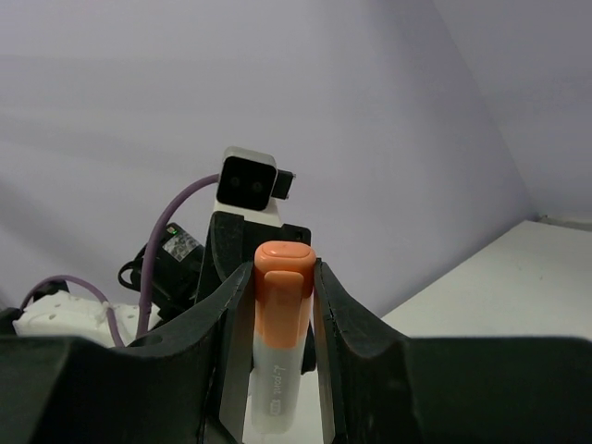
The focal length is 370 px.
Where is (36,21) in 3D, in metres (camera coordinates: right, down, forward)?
(-0.462, -0.359, 0.641)

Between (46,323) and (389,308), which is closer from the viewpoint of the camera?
(46,323)

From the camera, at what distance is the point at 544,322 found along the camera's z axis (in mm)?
517

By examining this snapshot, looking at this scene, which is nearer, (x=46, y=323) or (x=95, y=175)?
(x=46, y=323)

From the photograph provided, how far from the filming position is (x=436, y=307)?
0.69m

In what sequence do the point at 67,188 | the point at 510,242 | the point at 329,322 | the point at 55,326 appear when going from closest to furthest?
the point at 329,322
the point at 55,326
the point at 67,188
the point at 510,242

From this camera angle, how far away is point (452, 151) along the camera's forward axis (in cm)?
77.1

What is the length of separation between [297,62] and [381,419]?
74.2 cm

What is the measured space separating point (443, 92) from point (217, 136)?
0.47 m

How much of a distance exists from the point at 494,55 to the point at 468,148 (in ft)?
0.59

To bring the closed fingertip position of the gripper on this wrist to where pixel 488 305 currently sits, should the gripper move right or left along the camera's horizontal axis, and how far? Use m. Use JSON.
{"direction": "right", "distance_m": 0.329}

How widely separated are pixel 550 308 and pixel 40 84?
932 mm

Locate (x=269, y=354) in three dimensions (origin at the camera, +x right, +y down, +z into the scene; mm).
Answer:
(-11, 53, 149)

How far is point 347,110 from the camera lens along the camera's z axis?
2.396 feet

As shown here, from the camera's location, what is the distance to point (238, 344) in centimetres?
9.7

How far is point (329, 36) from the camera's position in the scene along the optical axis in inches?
27.70

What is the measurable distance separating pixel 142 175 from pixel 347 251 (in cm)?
43.8

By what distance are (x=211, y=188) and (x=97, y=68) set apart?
0.30 meters

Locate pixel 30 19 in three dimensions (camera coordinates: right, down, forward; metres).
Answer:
(-0.471, -0.361, 0.639)

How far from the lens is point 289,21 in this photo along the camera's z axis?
0.69 meters

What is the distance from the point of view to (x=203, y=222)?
72.8 cm

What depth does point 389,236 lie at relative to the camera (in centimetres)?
78.4

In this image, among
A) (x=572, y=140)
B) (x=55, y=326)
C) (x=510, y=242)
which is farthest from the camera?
(x=510, y=242)

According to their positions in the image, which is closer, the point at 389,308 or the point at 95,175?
the point at 95,175

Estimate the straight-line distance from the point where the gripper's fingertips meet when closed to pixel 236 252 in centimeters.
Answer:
9.1

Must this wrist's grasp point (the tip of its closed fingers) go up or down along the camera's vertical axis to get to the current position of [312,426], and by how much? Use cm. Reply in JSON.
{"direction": "down", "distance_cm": 31.2}

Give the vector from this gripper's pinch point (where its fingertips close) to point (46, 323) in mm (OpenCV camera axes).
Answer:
(-272, 90, 250)
